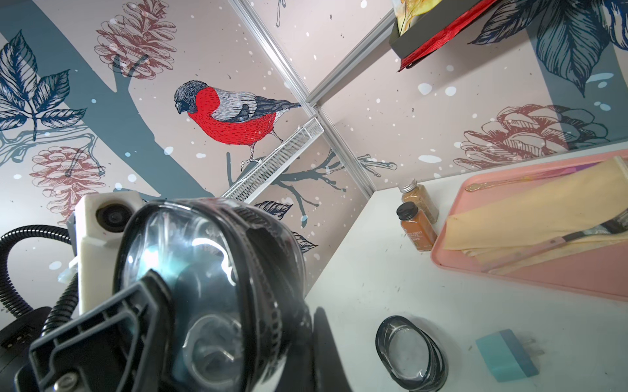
**Question:** Could you check which is nearer to the camera, the point at (x=339, y=306) or the point at (x=215, y=89)?
**Answer:** the point at (x=339, y=306)

**Question:** I'd like the distance from the camera to the point at (x=331, y=214). I need it in inches.
**Answer:** about 32.6 inches

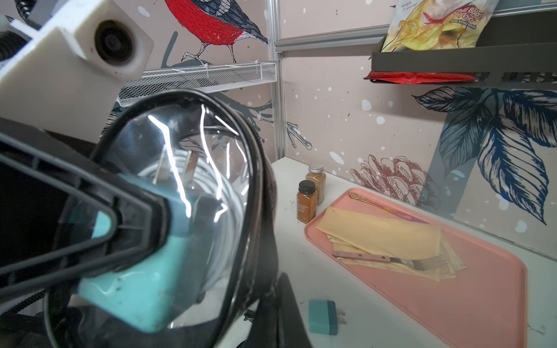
**Question:** Could you check which is nearer to the camera, the point at (x=95, y=104) or the point at (x=66, y=317)?
**Answer:** the point at (x=66, y=317)

**Question:** I'd like the distance from the camera to the point at (x=103, y=20). I need it in inches.
**Answer:** about 3.9 inches

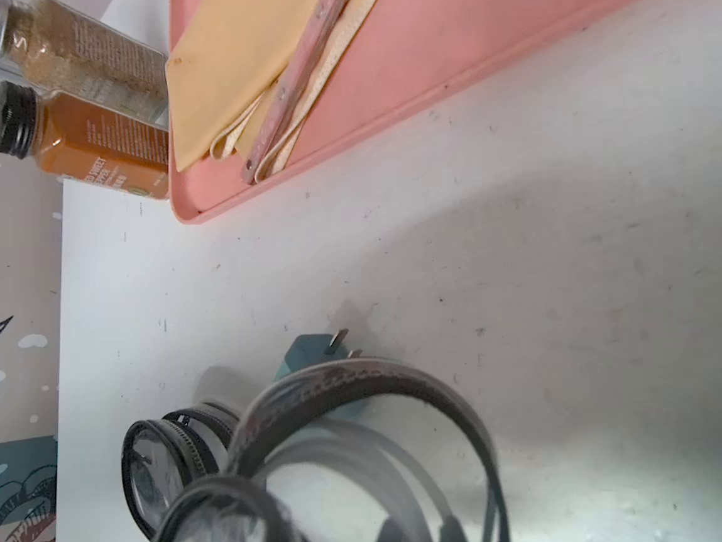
**Question:** Could you check which is nearer to the camera, the point at (x=62, y=62) or the point at (x=255, y=274)?
**Answer:** the point at (x=255, y=274)

**Question:** I'd like the distance from the camera to the point at (x=702, y=262). I need it in inches.
**Answer:** about 4.6 inches

